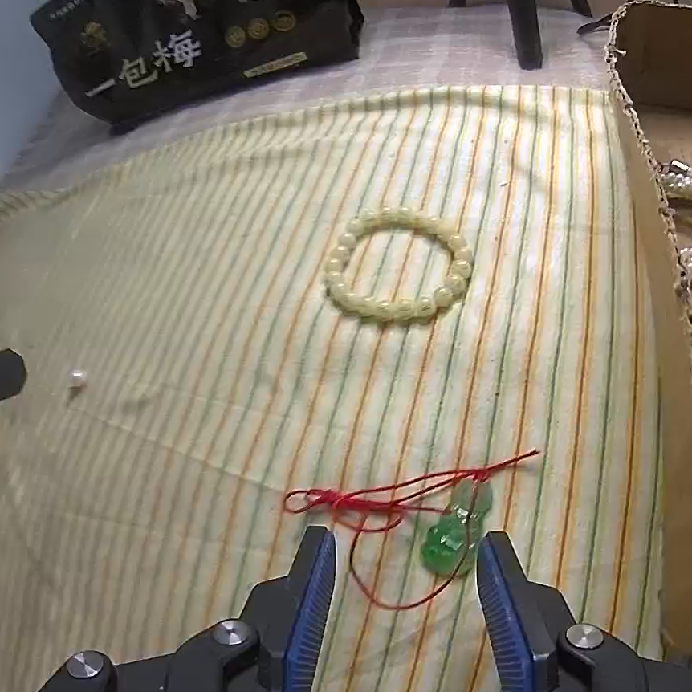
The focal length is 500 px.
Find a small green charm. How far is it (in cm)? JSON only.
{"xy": [445, 543], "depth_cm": 14.7}
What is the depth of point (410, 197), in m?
0.207
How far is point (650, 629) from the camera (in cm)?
12.3
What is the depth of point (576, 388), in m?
0.157
